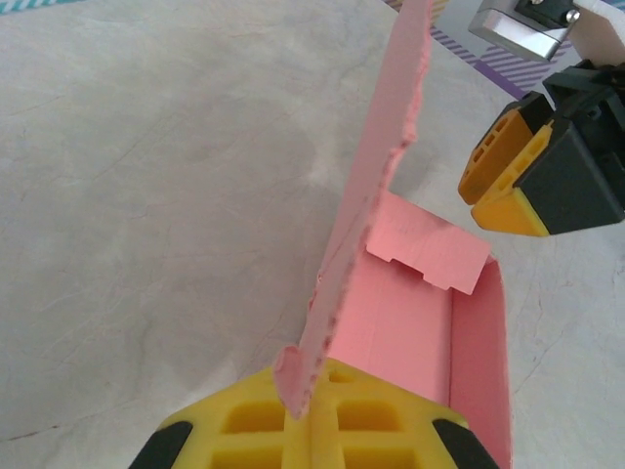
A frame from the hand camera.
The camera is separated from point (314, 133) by 0.33 m.
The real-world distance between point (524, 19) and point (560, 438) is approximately 0.26 m.
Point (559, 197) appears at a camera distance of 0.19 m.
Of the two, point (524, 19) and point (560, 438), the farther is point (560, 438).
